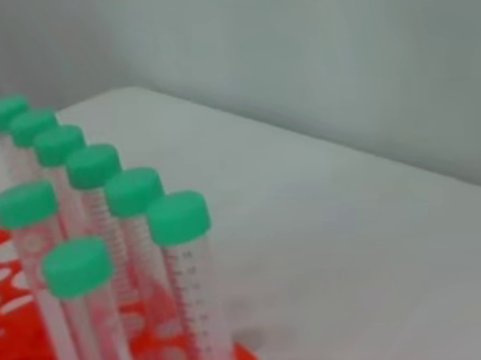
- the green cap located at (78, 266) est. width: 0.8 inches.
